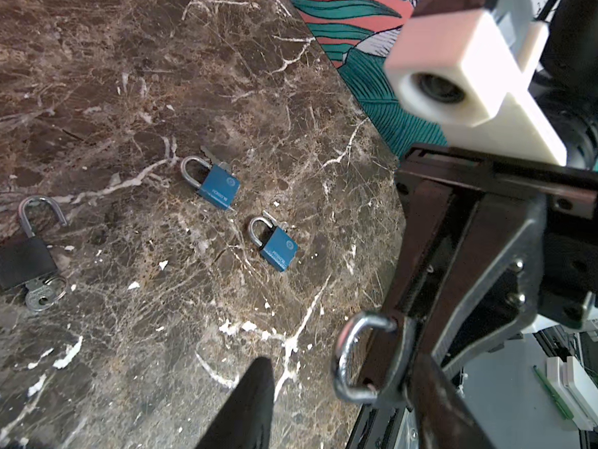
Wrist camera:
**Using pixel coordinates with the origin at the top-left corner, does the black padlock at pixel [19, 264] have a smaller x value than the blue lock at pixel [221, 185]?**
yes

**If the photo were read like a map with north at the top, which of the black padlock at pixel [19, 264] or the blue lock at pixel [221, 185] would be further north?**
the blue lock

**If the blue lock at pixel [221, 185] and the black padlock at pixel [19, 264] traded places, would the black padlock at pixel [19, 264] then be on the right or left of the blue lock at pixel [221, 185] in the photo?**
right

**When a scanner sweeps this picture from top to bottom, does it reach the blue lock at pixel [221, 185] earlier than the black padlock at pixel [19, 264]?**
yes

